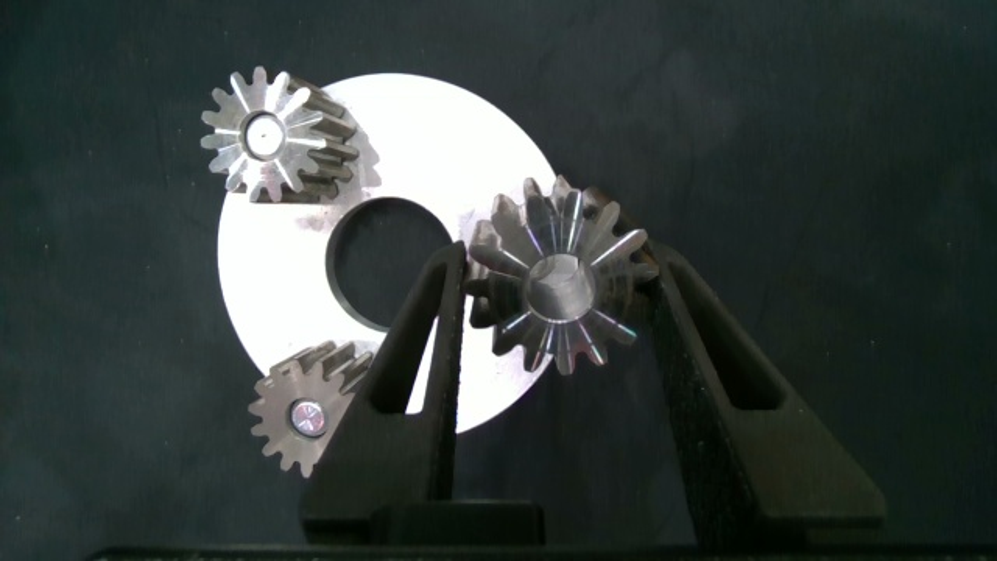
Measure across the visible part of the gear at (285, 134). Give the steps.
True size ≈ 4.4 cm
Opposite edges: (209, 134), (351, 134)
Apparent size = 351 - 209 = 142 px
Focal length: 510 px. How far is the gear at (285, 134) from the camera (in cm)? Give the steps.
Depth = focal length × true size / apparent size = 510 × 4.4 / 142 = 15.8 cm
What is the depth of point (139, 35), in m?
0.191
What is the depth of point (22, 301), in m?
0.210
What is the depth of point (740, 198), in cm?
17.7
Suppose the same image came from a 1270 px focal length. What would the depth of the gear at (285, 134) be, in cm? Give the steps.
Depth = focal length × true size / apparent size = 1270 × 4.4 / 142 = 39.4 cm
